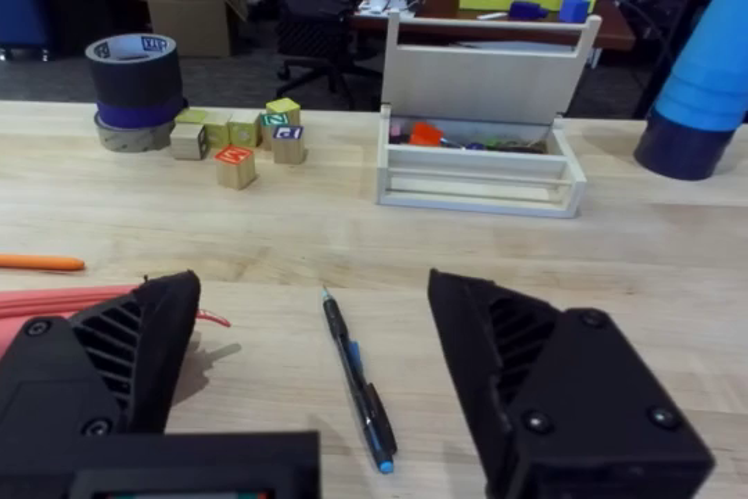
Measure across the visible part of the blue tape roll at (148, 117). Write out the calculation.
Physical size ≈ 8.5 cm
Opposite edges: (101, 116), (181, 110)
Size in pixels = √((181 - 101)² + (116 - 110)²) = 80 px
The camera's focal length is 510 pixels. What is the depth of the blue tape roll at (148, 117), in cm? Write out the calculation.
Depth = focal length · physical size / size in pixels = 510 · 8.5 / 80 = 54.2 cm
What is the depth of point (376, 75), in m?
2.62
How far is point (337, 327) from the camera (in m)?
0.36
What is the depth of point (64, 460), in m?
0.10
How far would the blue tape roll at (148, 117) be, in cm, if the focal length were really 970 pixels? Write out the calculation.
Depth = focal length · physical size / size in pixels = 970 · 8.5 / 80 = 103.1 cm
